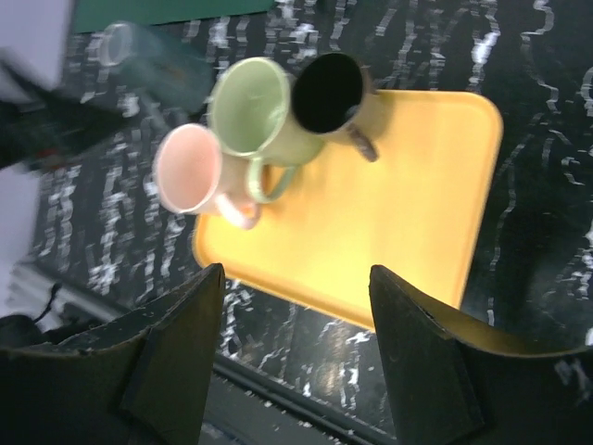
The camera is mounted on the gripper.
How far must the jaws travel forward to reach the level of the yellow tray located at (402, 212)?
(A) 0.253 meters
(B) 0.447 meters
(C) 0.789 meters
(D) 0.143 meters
(D)
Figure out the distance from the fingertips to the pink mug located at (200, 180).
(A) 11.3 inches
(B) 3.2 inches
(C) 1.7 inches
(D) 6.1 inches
(A)
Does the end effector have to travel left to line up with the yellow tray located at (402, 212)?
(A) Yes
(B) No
(B)
